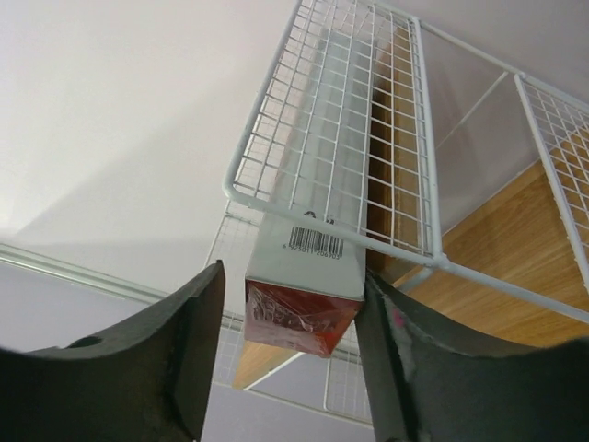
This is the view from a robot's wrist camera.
point (469, 295) vs point (203, 368) depth delta - 21.4 cm
the box at (304, 276) distance from viewpoint - 11.7 cm
point (73, 169) distance from viewpoint - 50.9 cm
estimated depth of point (87, 165) - 49.7 cm
point (262, 22) z-depth - 30.3 cm
depth to point (118, 244) - 66.7 cm
point (224, 93) z distance from camera - 36.7 cm
